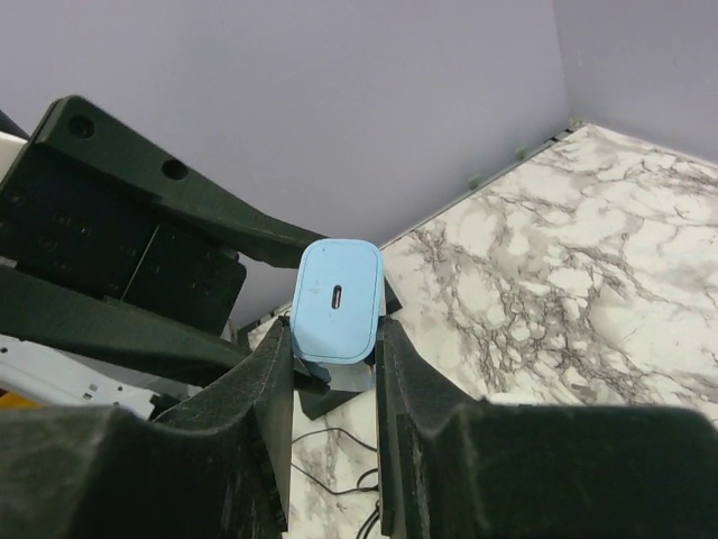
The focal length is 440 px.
1. How far are the point at [589, 352] and the point at [165, 298] from each other in m?
0.46 metres
2. How far are the point at [697, 299] and the point at [359, 256] from each other in m?
0.49 metres
3. How far are the point at [495, 153] and the point at [476, 299] from each other in m?
0.34 metres
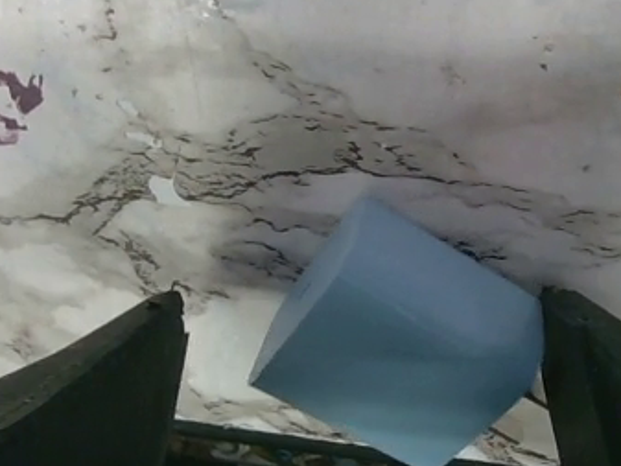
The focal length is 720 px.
4. How far are the point at [163, 446] and the point at [2, 238] from each other in m?
0.07 metres
5. How far are the point at [76, 98] and the point at [354, 288] from each other in m?
0.07 metres
6. How far are the point at [389, 201] and the point at [555, 26] from each other in m?
0.05 metres
